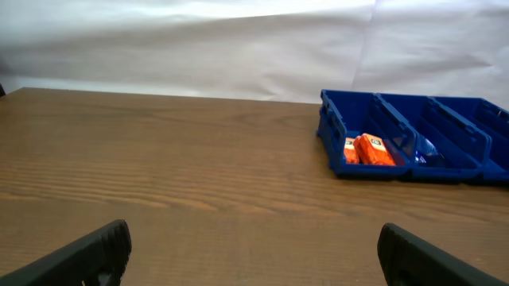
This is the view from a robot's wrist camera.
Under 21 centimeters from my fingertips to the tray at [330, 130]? No.
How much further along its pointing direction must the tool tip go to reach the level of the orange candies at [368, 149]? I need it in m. 0.273
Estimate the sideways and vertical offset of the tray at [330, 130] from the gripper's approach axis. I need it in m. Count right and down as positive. (+0.109, +0.090)
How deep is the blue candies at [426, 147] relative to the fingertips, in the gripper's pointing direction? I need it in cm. 30.0
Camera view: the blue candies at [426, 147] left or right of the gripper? right
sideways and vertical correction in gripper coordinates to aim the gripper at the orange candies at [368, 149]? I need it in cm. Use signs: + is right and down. (+15.8, +10.2)
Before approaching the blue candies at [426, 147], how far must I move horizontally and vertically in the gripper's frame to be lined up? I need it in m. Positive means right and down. (+0.257, +0.109)
